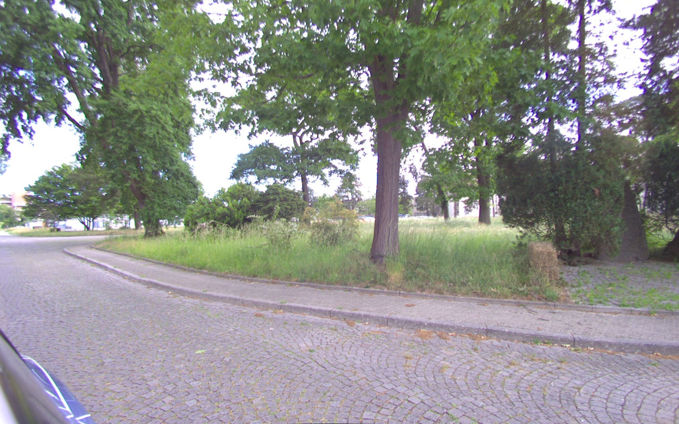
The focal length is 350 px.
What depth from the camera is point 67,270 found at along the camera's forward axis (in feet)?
39.8

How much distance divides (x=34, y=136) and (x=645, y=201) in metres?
39.5

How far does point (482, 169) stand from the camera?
33075 mm

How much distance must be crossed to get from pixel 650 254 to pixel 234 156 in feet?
99.1

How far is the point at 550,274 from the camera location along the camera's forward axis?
20.9ft

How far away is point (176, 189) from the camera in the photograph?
2646 centimetres

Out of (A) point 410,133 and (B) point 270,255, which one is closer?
(A) point 410,133

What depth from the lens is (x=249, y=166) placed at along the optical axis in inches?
1079

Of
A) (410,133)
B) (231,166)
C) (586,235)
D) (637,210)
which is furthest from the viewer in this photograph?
(231,166)

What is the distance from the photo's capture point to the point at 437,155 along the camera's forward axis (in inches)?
1346

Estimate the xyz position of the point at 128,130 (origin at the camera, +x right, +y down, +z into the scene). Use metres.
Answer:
(-12.12, -4.63, 20.80)

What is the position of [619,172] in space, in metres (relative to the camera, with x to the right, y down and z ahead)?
(7.19, -0.93, 8.90)

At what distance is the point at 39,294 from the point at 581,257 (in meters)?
13.6

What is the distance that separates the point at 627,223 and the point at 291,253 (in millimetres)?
9262

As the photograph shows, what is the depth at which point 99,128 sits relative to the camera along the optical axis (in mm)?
20579

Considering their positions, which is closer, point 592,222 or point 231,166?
point 592,222

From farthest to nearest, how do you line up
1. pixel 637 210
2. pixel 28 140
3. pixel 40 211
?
pixel 40 211 > pixel 28 140 > pixel 637 210

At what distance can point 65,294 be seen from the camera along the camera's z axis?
768 centimetres

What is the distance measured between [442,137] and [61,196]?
62.7 meters

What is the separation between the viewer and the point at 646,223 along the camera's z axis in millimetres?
10547

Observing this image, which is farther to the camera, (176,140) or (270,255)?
(176,140)

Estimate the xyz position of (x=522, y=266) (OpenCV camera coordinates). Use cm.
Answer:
(441, 127, 826)

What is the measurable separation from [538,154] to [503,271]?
4972 millimetres
